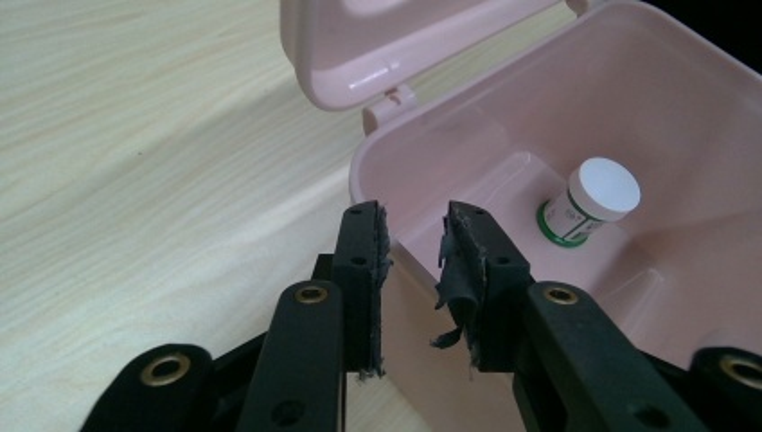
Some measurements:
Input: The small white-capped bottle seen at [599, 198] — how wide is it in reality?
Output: About 3.1 centimetres.
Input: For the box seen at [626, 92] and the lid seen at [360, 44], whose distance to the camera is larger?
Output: The box sits farther back.
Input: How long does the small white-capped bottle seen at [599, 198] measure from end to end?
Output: 6.4 centimetres.
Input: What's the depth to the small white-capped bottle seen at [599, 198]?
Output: 23.1 centimetres.
